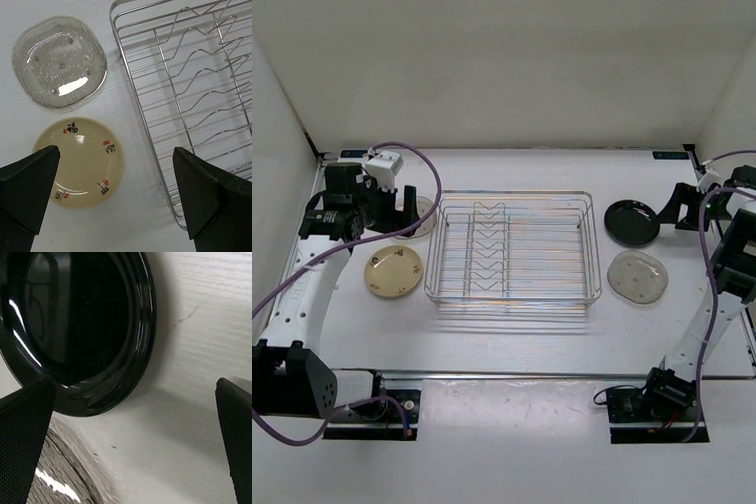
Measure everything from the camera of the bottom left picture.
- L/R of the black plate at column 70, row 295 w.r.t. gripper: Left
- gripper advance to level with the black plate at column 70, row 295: 7 centimetres
